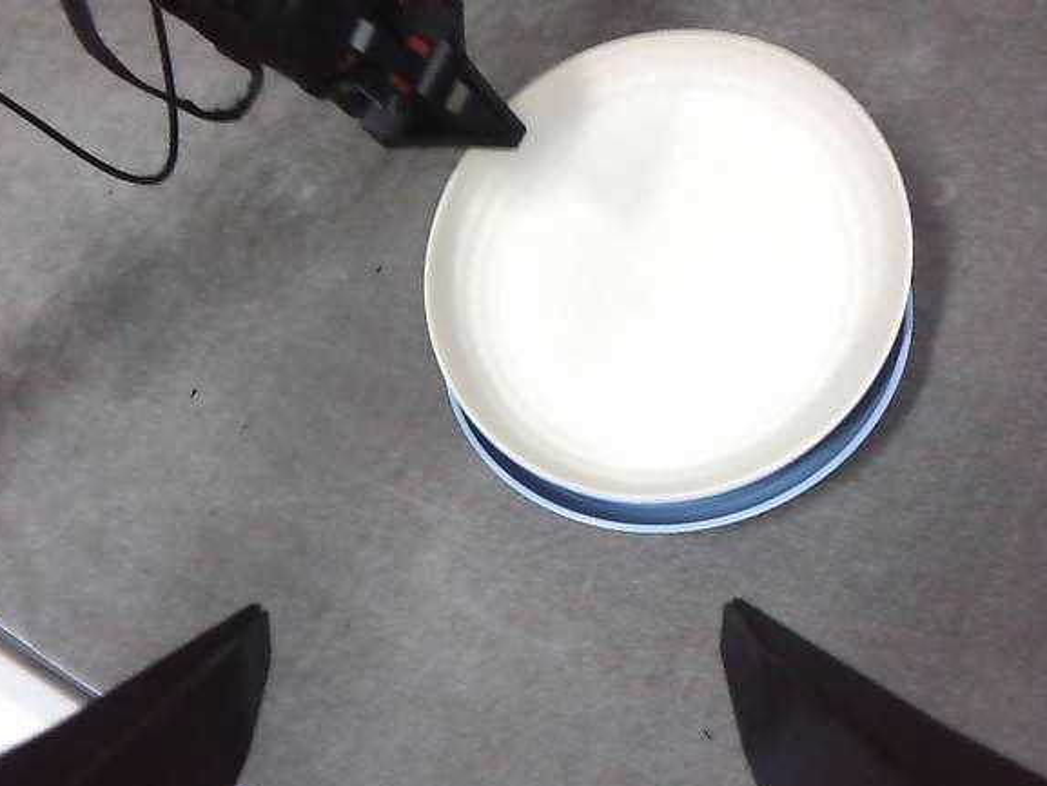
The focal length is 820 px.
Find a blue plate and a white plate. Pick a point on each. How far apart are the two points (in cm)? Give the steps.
Blue plate: at (708, 512), depth ≈ 32.7 cm
White plate: at (668, 282), depth ≈ 36.7 cm
Difference across the image ≈ 10.0 cm
Depth difference = 36.7 - 32.7 = 4.0 cm
Distance = √(difference across the image² + depth difference²) = √(10.0² + 4.0²) = 10.8 cm
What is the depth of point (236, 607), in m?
0.388
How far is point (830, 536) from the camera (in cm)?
32.4
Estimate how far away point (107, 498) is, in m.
0.435
